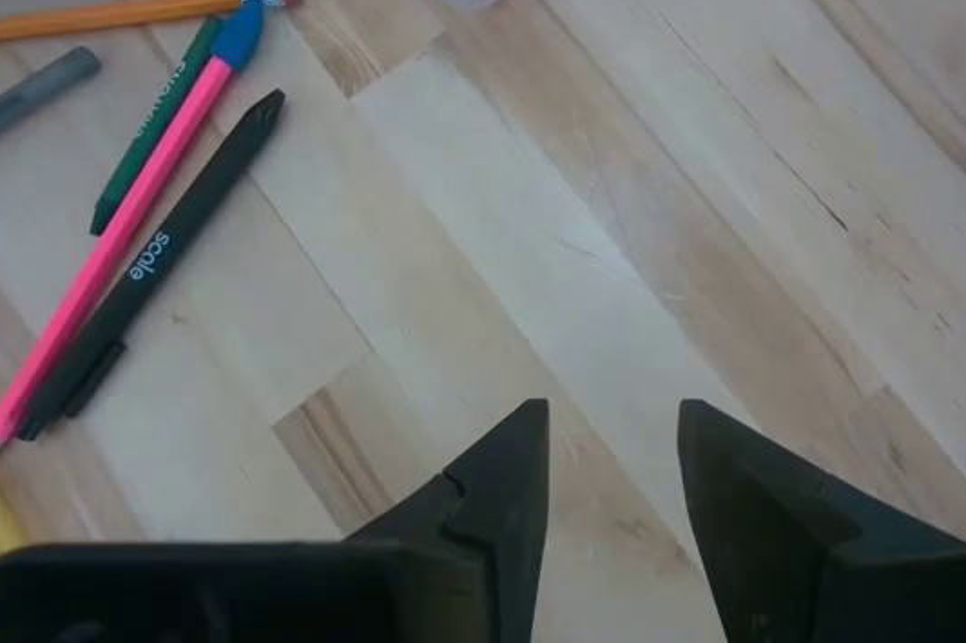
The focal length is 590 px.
- Suppose a pointer is wrongly resting on the grey pen near (57, 75) instead of the pink pen near (234, 47). To fix it, should it slide right or left in the picture?
- right
- If you slide a card upward over the picture from the bottom, which of the black pen near (80, 370) or the green crayon near (198, 55) disappears sooner?
- the black pen
- Which way should the grey pen near (57, 75) slide to reach the farther side edge of the photo, left or right?
- right
- When the gripper slides sideways to push the pink pen near (234, 47), which side of the gripper trails, left or right, from the camera's view?
- right
- To move the black pen near (80, 370) toward the middle of the image, do I slide it left or right?
- right
- From the middle of the image, which direction, left or right, should a sideways sweep go so that it reaches the border having never met the black pen near (80, 370)?
- right
